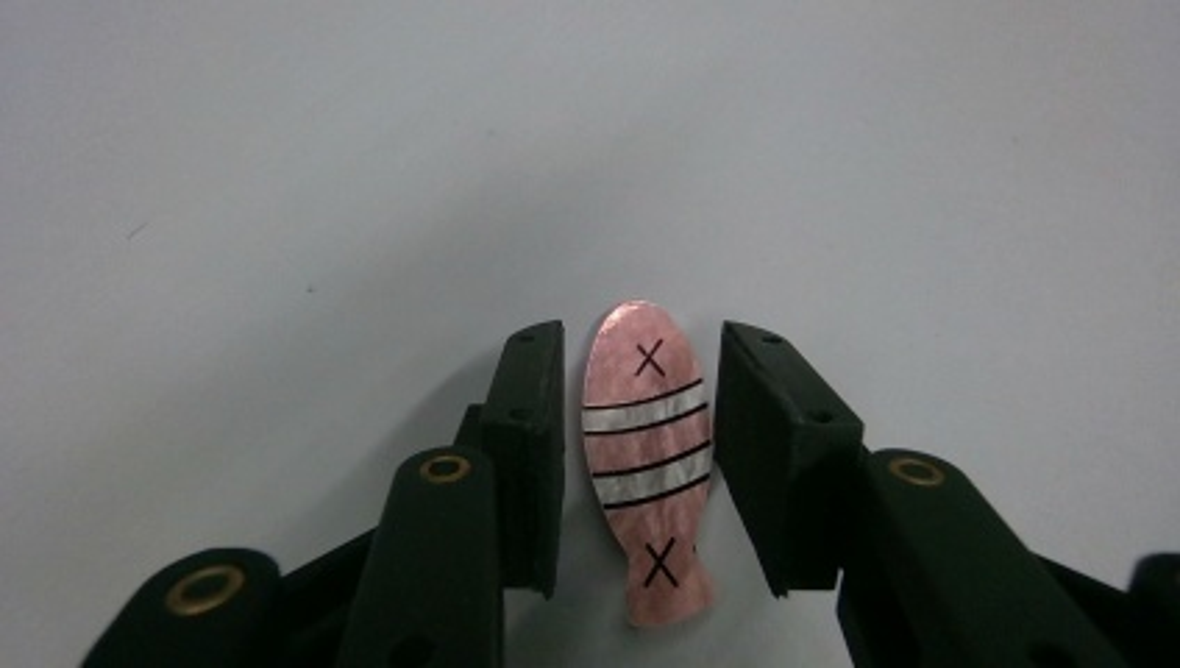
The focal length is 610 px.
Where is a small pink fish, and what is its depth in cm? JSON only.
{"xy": [644, 402], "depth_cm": 9.7}
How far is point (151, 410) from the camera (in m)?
0.114
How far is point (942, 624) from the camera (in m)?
0.051
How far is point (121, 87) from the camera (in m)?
0.137
